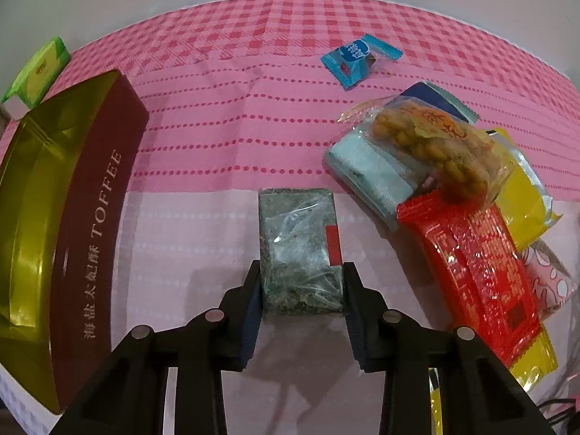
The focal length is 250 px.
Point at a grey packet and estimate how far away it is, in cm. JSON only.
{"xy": [301, 282], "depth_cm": 9.7}
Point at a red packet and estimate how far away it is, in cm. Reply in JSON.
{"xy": [475, 262], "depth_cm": 9.6}
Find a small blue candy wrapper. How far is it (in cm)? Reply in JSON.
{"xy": [349, 62], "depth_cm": 17.1}
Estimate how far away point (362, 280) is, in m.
0.127
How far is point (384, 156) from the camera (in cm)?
13.4
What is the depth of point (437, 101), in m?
0.156
